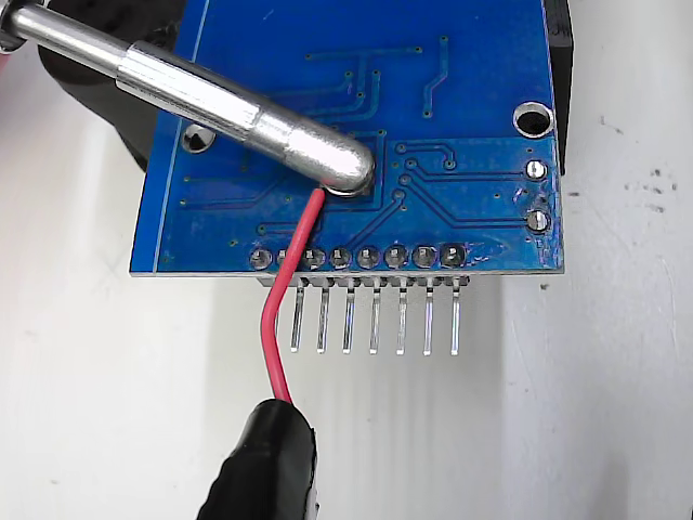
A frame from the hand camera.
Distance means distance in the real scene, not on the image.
Straight-line distance, the point at (446, 382) to the point at (528, 480): 3.6 centimeters.
The point at (75, 134) lies at roughly 27.0 centimeters from the camera.
From the look of it, the point at (671, 48) is 22.5 centimeters from the camera.
The point at (446, 382) appears at a camera distance of 20.3 centimeters.
